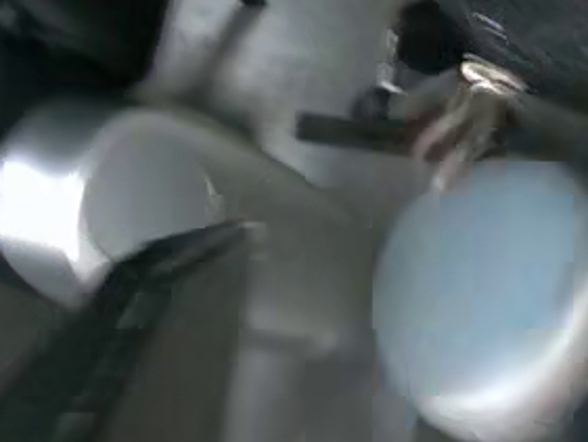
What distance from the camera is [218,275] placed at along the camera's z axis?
0.097 m

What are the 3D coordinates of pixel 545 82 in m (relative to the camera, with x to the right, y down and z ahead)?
(0.068, -0.037, 0.214)

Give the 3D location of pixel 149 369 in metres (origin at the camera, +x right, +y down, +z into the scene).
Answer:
(-0.012, 0.013, 0.077)

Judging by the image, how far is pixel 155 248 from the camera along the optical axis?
0.094 meters

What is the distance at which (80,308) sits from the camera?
83mm

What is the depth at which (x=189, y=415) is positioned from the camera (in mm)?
90

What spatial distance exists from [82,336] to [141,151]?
26.2cm

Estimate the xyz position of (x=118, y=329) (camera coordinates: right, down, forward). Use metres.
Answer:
(-0.016, 0.010, 0.079)

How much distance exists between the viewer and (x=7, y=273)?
0.351 meters

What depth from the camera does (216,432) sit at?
101mm

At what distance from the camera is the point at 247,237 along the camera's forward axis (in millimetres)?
110

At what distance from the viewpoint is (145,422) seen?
3.06 inches

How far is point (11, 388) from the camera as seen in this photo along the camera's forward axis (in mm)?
74
